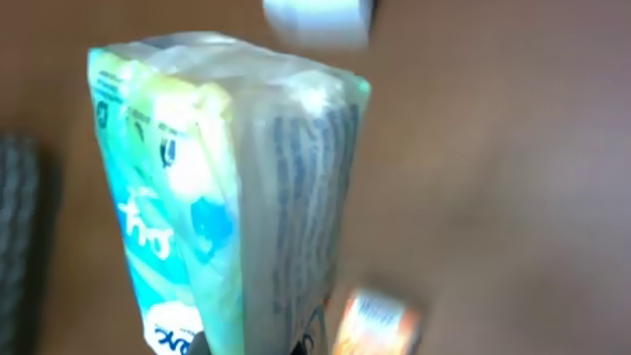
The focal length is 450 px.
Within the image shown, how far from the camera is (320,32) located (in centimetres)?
42.0

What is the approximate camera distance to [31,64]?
2.050 ft

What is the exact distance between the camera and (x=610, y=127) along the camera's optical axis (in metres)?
0.319

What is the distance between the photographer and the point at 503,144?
1.131 feet

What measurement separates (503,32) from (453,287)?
192 mm

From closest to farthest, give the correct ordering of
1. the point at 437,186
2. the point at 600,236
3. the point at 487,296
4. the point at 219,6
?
the point at 600,236, the point at 487,296, the point at 437,186, the point at 219,6

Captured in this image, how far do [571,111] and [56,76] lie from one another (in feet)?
1.972

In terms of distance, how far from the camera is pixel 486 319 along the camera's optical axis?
1.088 ft

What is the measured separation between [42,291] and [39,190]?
5.08 inches

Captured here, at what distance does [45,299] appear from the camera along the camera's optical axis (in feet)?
1.761

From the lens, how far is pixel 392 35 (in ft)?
1.290

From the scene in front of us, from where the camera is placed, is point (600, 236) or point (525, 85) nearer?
point (600, 236)

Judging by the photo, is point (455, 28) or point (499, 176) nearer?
point (499, 176)

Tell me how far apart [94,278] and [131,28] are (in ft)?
1.009

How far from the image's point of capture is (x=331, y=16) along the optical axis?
0.387 m

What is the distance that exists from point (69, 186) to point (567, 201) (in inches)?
20.99

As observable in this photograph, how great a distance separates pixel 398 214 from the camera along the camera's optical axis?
36.9 cm

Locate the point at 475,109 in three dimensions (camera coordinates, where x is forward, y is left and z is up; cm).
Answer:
(35.7, -11.8, 5.0)

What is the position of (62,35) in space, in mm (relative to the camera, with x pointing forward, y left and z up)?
(601, 356, 200)

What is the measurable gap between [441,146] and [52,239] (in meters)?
0.483

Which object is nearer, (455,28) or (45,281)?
(455,28)

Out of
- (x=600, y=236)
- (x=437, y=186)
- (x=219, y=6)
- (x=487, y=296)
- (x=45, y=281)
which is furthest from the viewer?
(x=45, y=281)

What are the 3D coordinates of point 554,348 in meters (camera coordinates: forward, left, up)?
(0.312, -0.155, -0.112)
